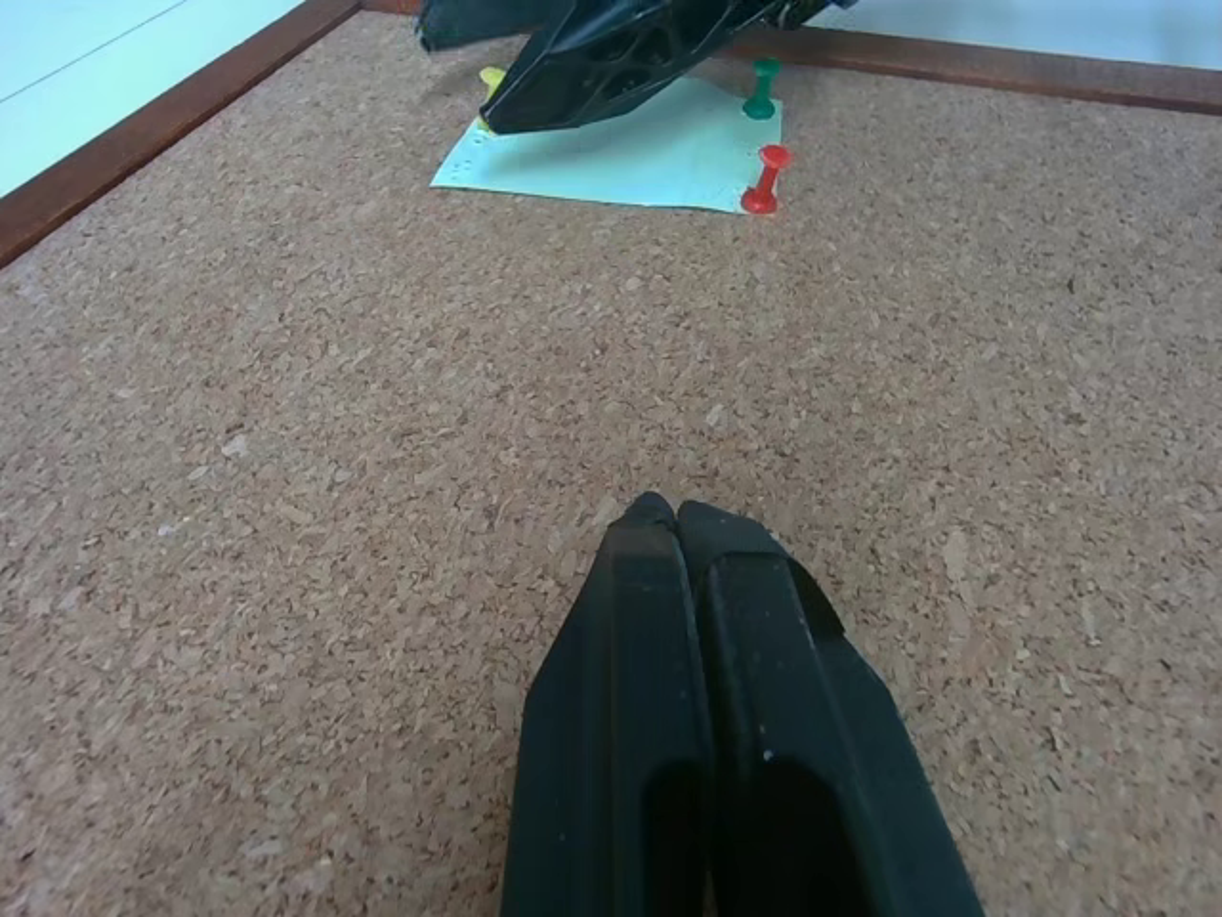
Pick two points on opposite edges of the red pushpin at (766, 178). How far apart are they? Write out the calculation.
Physical size ~ 1.4 cm
Opposite edges: (756, 212), (776, 146)
Apparent size = sqrt((776 - 756)**2 + (212 - 146)**2) = 69 px
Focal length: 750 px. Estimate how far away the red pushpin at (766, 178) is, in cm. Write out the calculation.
Depth = focal length * physical size / apparent size = 750 * 1.4 / 69 = 15.2 cm
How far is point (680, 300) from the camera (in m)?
0.138
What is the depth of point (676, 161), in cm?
16.8
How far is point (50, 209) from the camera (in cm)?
16.4
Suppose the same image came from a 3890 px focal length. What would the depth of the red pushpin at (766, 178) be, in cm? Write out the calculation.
Depth = focal length * physical size / apparent size = 3890 * 1.4 / 69 = 78.9 cm
